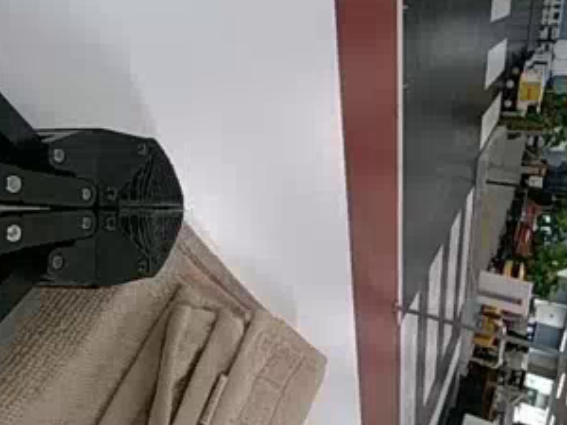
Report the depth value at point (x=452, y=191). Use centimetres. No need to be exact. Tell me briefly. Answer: 499 cm or so.
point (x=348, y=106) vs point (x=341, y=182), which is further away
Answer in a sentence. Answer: Point (x=348, y=106) is more distant.
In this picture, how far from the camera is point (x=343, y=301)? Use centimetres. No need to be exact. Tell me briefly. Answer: Depth: 46 cm.
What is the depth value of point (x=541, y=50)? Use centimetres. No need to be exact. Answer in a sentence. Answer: That's 1169 cm.
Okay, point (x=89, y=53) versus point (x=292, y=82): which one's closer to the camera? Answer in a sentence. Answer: Point (x=89, y=53) is in front.
